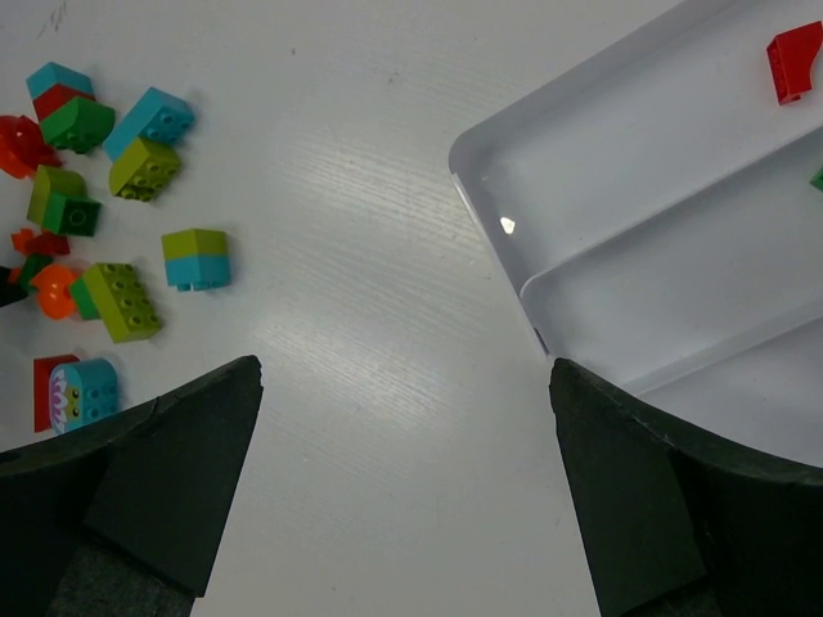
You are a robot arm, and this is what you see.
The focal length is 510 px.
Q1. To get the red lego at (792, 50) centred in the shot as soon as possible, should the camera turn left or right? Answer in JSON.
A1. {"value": "right"}

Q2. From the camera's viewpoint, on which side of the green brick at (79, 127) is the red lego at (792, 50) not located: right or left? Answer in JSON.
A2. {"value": "left"}

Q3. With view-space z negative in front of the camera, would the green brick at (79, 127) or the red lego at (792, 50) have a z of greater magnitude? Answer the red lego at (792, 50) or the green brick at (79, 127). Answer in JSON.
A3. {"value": "the green brick"}

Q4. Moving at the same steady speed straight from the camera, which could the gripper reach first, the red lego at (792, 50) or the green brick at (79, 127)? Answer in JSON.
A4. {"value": "the red lego"}

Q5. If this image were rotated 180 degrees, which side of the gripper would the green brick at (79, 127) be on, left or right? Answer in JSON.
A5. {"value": "right"}

